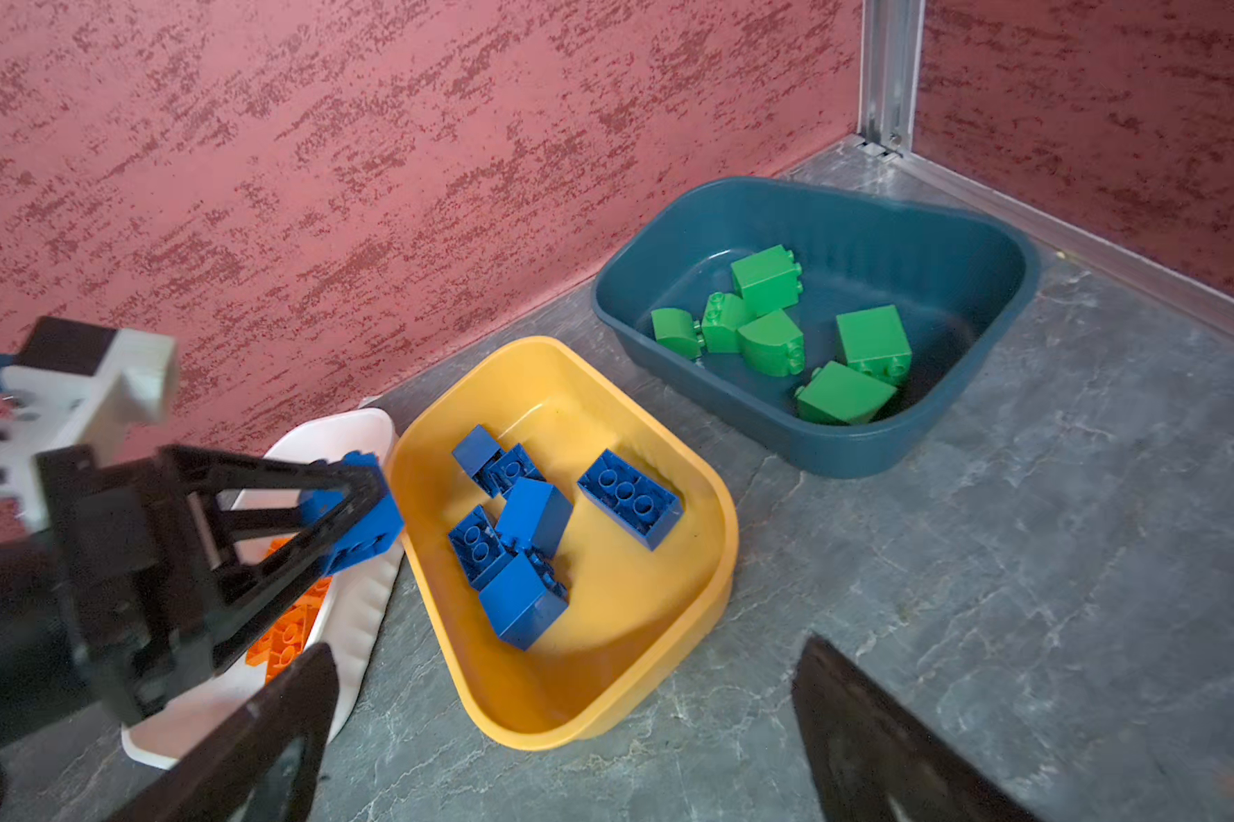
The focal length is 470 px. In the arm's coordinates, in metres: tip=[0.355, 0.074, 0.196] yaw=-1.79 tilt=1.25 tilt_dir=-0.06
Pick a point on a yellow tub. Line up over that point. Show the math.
Yellow tub: at (542, 697)
Spot straight below the gripper: (735, 779)
Gap right in the image ≈ -0.096 m
Gap up in the image ≈ 0.040 m
Image right, in the arm's axes = (cos(yaw), sin(yaw)) = (cos(-1.79), sin(-1.79)) = (-0.217, -0.976)
Image up, in the arm's axes = (-sin(yaw), cos(yaw)) = (0.976, -0.217)
Move = gap right × image right + gap up × image up = -0.096 × (-0.217, -0.976) + 0.040 × (0.976, -0.217) = (0.060, 0.085) m
Target = tip + move = (0.355, 0.074) + (0.060, 0.085) = (0.415, 0.159) m
Length of the move = √(0.060² + 0.085²) = 0.104 m
Lined up before moving (within 0.02 m)? 0.104 ≥ 0.02, so no
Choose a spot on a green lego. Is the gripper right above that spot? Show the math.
Green lego: at (875, 348)
Spot straight below the gripper: (735, 779)
Gap right in the image ≈ 0.135 m
Gap up in the image ≈ 0.180 m
Image right, in the arm's axes = (cos(yaw), sin(yaw)) = (cos(-1.79), sin(-1.79)) = (-0.217, -0.976)
Image up, in the arm's axes = (-sin(yaw), cos(yaw)) = (0.976, -0.217)
Move = gap right × image right + gap up × image up = 0.135 × (-0.217, -0.976) + 0.180 × (0.976, -0.217) = (0.146, -0.171) m
Target = tip + move = (0.355, 0.074) + (0.146, -0.171) = (0.501, -0.097) m
Length of the move = √(0.146² + (-0.171)²) = 0.225 m
Lined up (within 0.02 m)? 0.225 ≥ 0.02, so no
